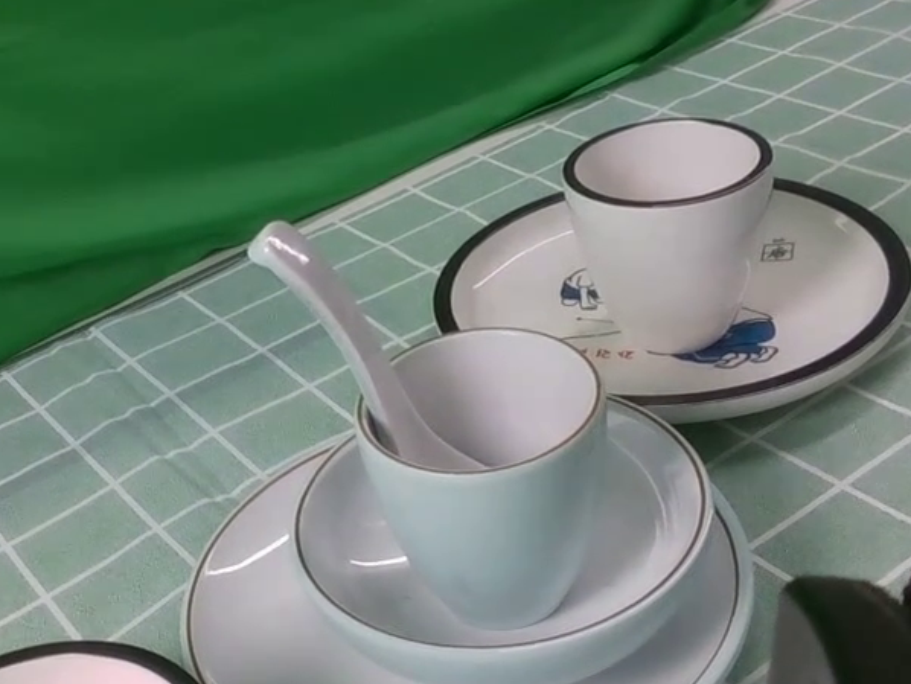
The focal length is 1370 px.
Quick question, how long is the cup at pixel <668, 180>? (Unit: cm) Answer in JSON.
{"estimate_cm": 9.4}

How far does the cup at pixel <668, 180> lie from the point of view of this shot? (Unit: cm) Answer in JSON.
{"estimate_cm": 54.5}

Planning a pinch grasp on the cup at pixel <668, 180>: how wide is it? (Unit: cm) Answer in JSON.
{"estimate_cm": 6.5}

